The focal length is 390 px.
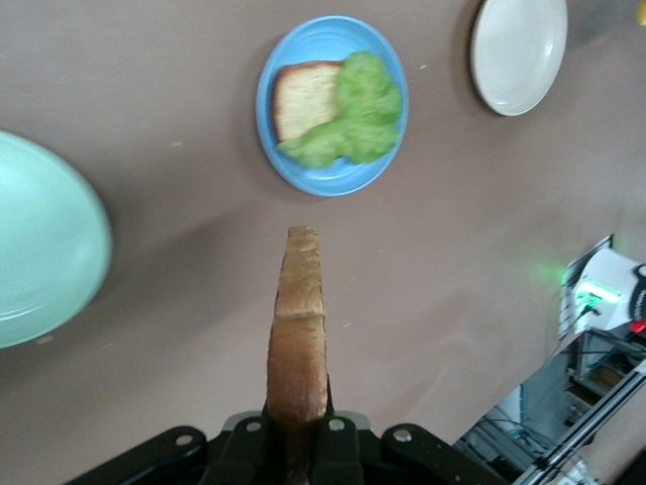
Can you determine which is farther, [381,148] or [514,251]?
[514,251]

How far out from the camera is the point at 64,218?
0.366 metres

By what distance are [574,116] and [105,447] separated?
3.032 ft

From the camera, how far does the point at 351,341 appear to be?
0.623m

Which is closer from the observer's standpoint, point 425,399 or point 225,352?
point 225,352

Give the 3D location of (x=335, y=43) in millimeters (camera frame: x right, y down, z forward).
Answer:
(11, -236, 453)

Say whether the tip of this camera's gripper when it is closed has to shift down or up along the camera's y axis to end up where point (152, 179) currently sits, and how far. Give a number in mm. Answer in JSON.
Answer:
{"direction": "up", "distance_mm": 132}

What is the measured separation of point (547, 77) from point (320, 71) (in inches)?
16.34

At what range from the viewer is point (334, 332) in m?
0.600

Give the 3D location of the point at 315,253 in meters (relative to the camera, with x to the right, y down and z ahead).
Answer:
(-0.005, 0.003, 0.176)

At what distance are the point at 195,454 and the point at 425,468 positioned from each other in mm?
61

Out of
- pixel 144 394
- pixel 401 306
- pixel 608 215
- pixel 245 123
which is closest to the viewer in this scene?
pixel 245 123

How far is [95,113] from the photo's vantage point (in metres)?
0.360

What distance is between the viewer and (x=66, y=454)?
0.448 m

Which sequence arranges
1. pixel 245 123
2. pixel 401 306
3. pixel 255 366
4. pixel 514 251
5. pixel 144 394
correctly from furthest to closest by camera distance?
pixel 514 251, pixel 401 306, pixel 255 366, pixel 144 394, pixel 245 123

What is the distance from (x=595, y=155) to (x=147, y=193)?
2.841 feet

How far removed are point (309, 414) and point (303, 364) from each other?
1.5cm

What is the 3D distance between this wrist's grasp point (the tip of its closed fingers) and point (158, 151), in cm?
32.5

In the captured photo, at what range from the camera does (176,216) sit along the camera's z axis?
1.401ft

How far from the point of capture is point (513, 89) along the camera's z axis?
2.012 feet

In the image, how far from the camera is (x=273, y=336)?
0.399ft

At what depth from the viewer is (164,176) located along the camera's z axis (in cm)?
40.8

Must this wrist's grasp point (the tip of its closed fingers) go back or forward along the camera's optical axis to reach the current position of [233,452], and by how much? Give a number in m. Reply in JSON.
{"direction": "back", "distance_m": 0.064}

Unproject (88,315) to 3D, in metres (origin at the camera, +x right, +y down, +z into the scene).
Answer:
(-0.253, 0.073, 0.413)

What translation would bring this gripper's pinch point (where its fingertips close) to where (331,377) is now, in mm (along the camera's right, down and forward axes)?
(19, 146, 461)

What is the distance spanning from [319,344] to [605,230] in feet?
3.512
